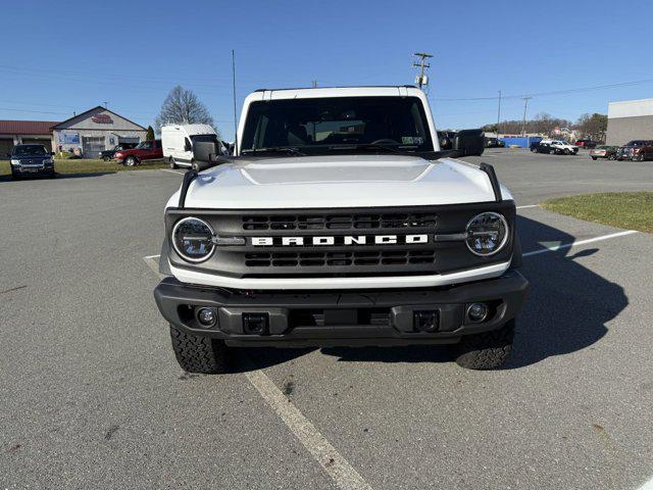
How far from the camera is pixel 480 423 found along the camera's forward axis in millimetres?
2623

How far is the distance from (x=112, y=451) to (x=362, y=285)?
1.51 meters

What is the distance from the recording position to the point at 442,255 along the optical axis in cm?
257

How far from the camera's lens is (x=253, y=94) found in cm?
447

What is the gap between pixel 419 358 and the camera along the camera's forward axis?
3352mm

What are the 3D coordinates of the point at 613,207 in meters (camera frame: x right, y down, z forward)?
(5.82, -0.75, 9.82)

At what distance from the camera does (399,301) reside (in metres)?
2.48

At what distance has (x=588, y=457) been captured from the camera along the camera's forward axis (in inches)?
91.4

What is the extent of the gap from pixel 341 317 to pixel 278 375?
92 centimetres

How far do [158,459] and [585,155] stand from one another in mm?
49502

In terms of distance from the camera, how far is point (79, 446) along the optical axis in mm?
2469

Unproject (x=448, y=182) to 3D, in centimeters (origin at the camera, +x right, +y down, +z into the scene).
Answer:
(70, -36, 276)

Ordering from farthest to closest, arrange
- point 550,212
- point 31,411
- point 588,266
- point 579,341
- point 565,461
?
point 550,212
point 588,266
point 579,341
point 31,411
point 565,461

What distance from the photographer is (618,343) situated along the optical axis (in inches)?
141

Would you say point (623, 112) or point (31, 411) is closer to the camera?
point (31, 411)

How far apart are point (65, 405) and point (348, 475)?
1746mm

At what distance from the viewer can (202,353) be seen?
299cm

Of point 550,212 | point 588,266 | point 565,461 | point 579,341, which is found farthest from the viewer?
point 550,212

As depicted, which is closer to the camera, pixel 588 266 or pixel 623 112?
pixel 588 266

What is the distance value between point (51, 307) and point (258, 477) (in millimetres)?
3268

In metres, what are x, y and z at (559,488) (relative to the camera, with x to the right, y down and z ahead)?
(1.03, 1.07, 2.14)

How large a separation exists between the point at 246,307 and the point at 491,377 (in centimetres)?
166
